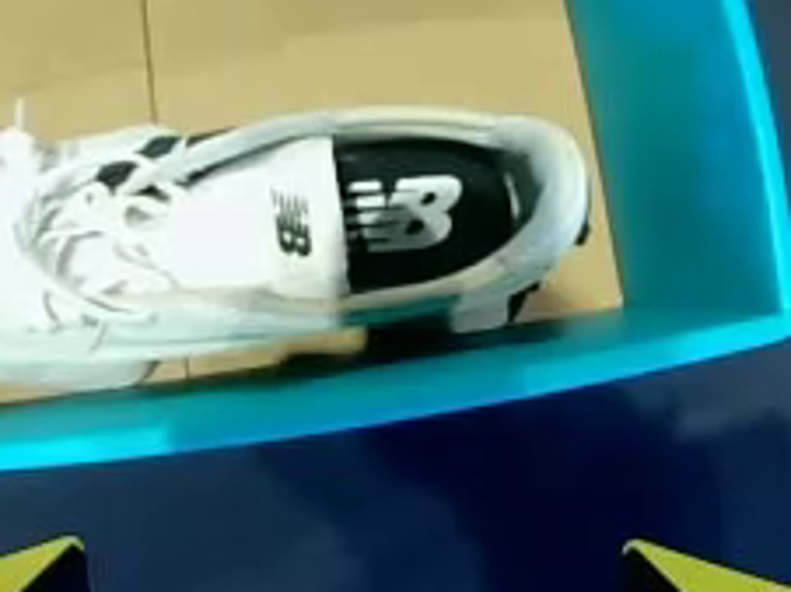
Looking at the tongue and the shoe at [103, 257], which would be longer if you measured them in real life?
=> the shoe
Toward the tongue at [257, 222], how far does the shoe at [103, 257] need to go in each camera direction: left/right, up/down, forward/back?
=> right: 5.6 centimeters; up: 1.1 centimeters; back: 0.7 centimeters
